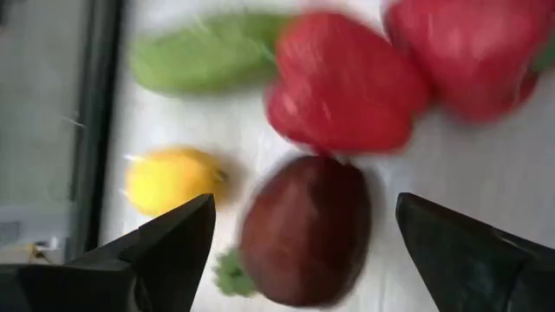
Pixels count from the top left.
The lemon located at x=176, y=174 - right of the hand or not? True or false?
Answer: false
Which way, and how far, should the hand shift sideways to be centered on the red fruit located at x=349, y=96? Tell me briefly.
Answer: 2.0 cm to the right or so.
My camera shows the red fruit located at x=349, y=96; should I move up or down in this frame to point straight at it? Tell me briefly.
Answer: Up in the wrist-cam view.
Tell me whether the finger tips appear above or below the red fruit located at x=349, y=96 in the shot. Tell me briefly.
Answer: The finger tips appear below the red fruit located at x=349, y=96 in the shot.
